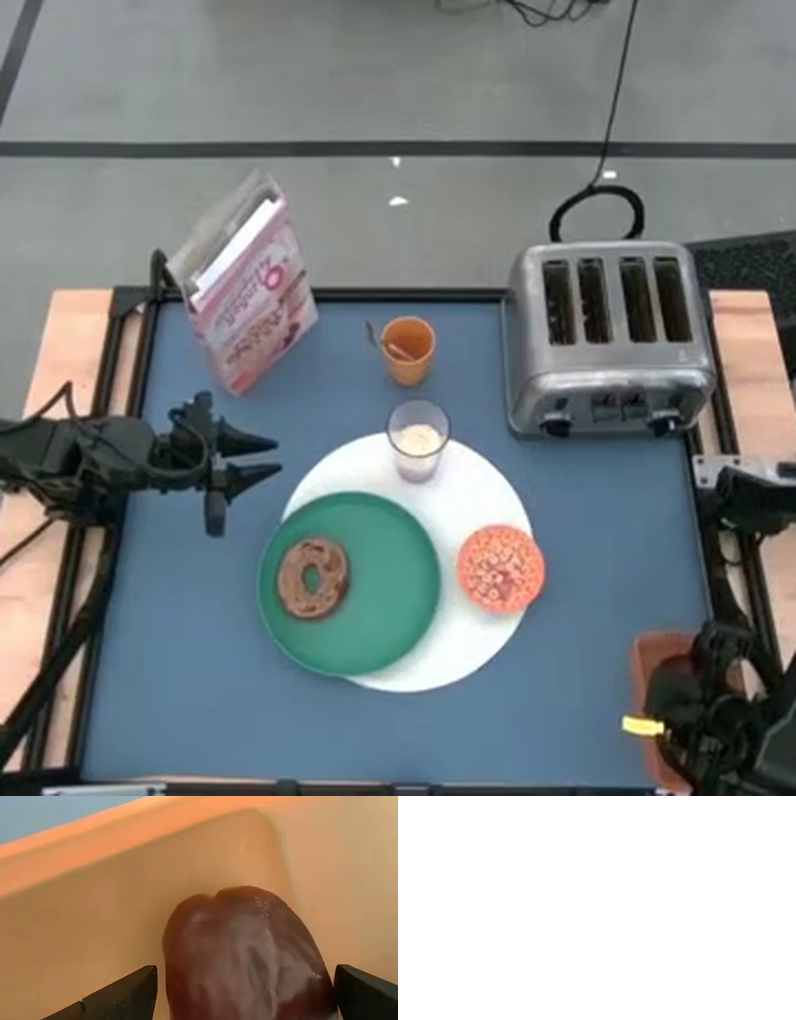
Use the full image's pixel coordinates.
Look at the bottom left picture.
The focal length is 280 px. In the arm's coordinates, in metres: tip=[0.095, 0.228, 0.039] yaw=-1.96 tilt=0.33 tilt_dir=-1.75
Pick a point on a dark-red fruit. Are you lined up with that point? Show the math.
Dark-red fruit: pixel (247, 988)
Going straight down, the gripper lands at: (244, 973)
Gap right in the image ≈ -0.007 m
Gap up in the image ≈ 0.003 m
Image right, in the arm's axes = (cos(yaw), sin(yaw)) = (cos(-1.96), sin(-1.96)) = (-0.379, -0.925)
Image up, in the arm's axes = (-sin(yaw), cos(yaw)) = (0.925, -0.379)
Move = gap right × image right + gap up × image up = -0.007 × (-0.379, -0.925) + 0.003 × (0.925, -0.379) = (0.005, 0.005) m
Target = tip + move = (0.095, 0.228) + (0.005, 0.005) = (0.100, 0.233) m
Distance to move = √(0.005² + 0.005²) = 0.007 m
Lined up (within 0.02 m)? 0.007 < 0.02, so yes
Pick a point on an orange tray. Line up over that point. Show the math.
Orange tray: pixel (66, 934)
Going straight down, the gripper lands at: (244, 973)
Gap right in the image ≈ -0.070 m
Gap up in the image ≈ 0.006 m
Image right, in the arm's axes = (cos(yaw), sin(yaw)) = (cos(-1.96), sin(-1.96)) = (-0.379, -0.925)
Image up, in the arm's axes = (-sin(yaw), cos(yaw)) = (0.925, -0.379)
Move = gap right × image right + gap up × image up = -0.070 × (-0.379, -0.925) + 0.006 × (0.925, -0.379) = (0.032, 0.062) m
Target = tip + move = (0.095, 0.228) + (0.032, 0.062) = (0.127, 0.290) m
Distance to move = √(0.032² + 0.062²) = 0.070 m
Lined up before the move (within 0.02 m)? 0.070 ≥ 0.02, so no
